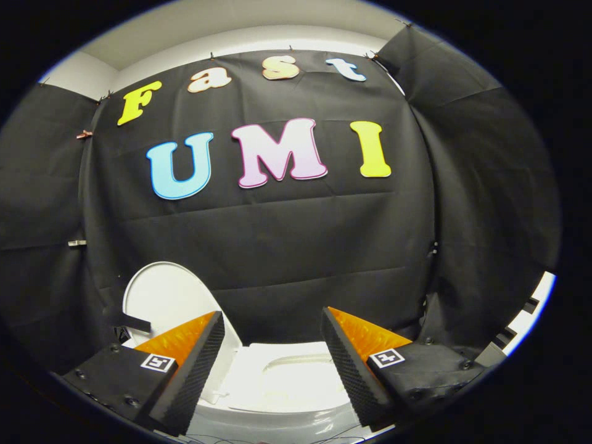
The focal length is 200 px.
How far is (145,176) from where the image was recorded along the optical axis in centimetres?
71.1

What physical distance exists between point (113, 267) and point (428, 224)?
1613 mm

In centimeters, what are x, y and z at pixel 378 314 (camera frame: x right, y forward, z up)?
(42.7, 85.1, -51.8)

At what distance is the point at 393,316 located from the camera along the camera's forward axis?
2.842 feet

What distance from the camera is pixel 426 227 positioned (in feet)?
2.817

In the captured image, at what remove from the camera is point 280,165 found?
787 mm

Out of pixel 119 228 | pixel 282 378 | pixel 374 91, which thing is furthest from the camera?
pixel 374 91

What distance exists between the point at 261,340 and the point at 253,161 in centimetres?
92.0

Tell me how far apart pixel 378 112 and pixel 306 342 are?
1352mm

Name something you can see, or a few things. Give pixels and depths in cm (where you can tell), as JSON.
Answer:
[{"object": "white toilet lid", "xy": [162, 296]}, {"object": "white toilet seat", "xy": [291, 379], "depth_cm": 41.7}, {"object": "small dark fitting", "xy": [131, 322]}]

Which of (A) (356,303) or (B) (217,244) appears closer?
(B) (217,244)

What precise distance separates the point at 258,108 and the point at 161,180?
1.880ft

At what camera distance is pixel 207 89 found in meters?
0.740

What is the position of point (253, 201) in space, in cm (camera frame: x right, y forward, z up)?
(-16.7, 77.8, 9.1)

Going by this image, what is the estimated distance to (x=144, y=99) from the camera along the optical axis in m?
0.684

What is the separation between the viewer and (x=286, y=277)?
794 millimetres

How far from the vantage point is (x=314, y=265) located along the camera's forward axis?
0.807 meters

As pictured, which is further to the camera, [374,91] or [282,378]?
[374,91]
